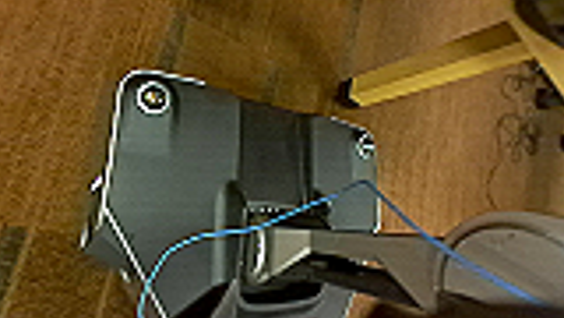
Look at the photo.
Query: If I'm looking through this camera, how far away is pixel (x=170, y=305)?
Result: About 20.9 in from the camera.
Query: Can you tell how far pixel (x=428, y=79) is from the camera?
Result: It's roughly 37.4 in from the lens.
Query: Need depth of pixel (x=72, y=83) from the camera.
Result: Pixel (x=72, y=83) sits about 29.2 in away.
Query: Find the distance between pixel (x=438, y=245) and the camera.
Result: 12.6 in.
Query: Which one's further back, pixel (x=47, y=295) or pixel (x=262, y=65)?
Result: Pixel (x=262, y=65) is further away.
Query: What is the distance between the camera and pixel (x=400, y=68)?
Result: I'd estimate 39.4 in.
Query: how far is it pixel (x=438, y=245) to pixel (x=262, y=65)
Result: I'd say 33.1 in.
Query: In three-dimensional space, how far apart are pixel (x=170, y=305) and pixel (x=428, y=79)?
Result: Roughly 34.9 in in a straight line.
